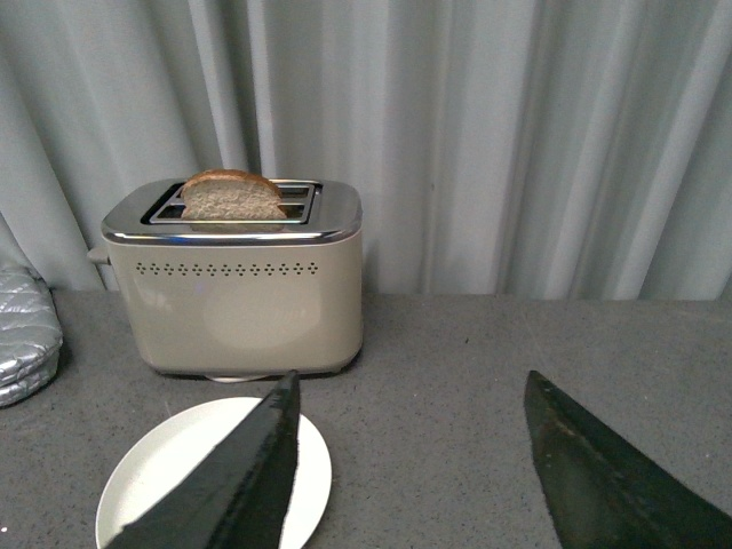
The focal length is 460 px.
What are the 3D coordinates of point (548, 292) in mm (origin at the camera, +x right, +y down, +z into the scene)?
(273, 18, 683)

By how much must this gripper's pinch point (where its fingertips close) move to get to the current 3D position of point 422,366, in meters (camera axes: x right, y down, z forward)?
(0.057, 0.078, 0.432)

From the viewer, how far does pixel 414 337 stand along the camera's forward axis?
0.582 m

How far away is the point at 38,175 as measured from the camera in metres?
0.577

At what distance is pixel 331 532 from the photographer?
35.9 centimetres

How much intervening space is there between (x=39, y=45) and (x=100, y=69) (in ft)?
0.307

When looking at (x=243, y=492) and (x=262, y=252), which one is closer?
(x=243, y=492)

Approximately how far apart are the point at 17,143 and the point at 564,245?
72.1cm

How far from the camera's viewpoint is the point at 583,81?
54.4cm

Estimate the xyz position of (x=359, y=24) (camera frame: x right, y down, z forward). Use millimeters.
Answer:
(-8, -296, 523)

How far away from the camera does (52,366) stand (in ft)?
1.643

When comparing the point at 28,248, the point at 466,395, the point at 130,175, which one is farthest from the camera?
the point at 28,248

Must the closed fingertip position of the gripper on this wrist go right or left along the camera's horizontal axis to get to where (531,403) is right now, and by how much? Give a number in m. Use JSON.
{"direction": "right", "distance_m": 0.027}

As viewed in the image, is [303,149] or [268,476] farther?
[303,149]

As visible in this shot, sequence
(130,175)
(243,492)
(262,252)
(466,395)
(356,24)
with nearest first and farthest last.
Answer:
1. (243,492)
2. (262,252)
3. (466,395)
4. (356,24)
5. (130,175)

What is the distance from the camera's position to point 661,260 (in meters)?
0.658

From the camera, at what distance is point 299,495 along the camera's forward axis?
38.3cm

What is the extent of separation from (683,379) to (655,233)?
202 mm

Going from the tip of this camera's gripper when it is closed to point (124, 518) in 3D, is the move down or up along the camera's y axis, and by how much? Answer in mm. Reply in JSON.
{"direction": "down", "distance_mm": 169}

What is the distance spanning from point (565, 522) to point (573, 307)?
0.630 meters

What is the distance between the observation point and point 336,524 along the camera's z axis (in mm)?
364

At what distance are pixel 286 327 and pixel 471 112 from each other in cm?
34.8

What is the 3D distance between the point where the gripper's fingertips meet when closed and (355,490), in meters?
0.333

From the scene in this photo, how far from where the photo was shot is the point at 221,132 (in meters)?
0.562

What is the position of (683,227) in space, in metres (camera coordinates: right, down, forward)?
(0.445, -0.075, 0.634)

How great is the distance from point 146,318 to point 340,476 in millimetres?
246

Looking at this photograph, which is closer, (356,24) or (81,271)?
(356,24)
